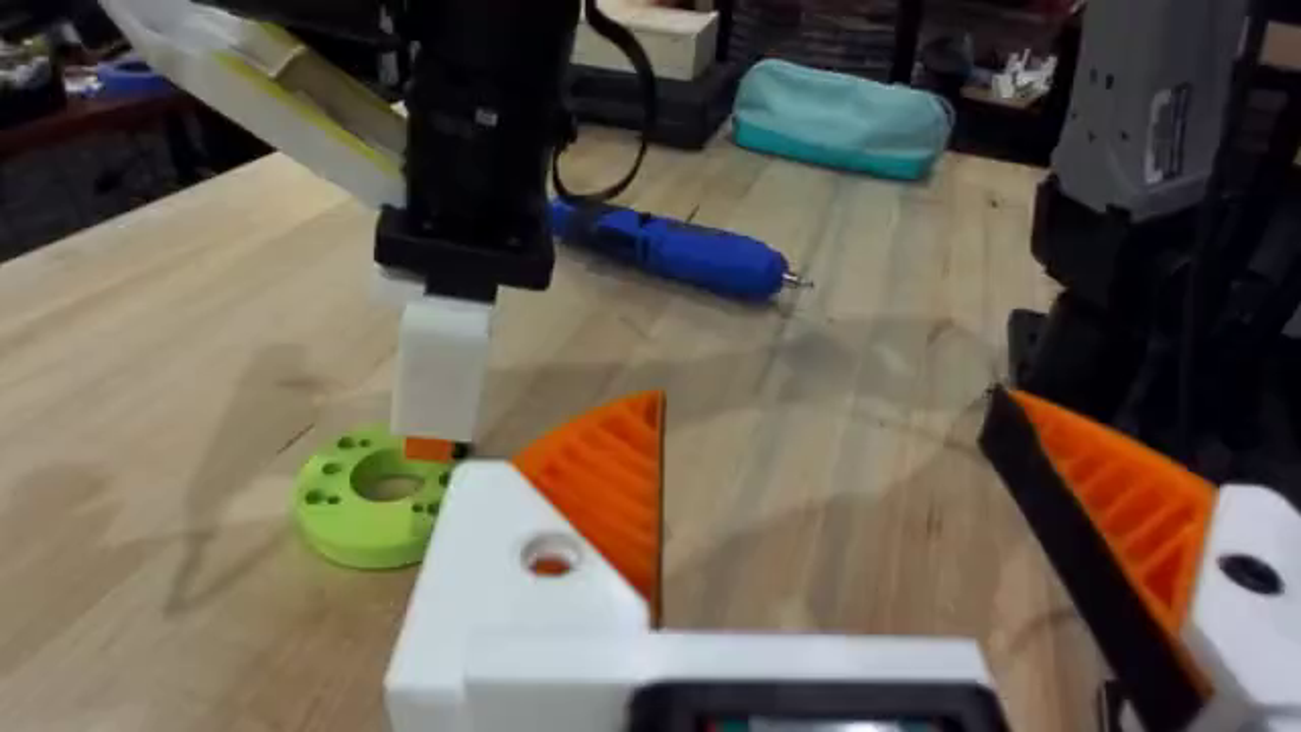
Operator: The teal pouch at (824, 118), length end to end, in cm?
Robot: 22.5 cm
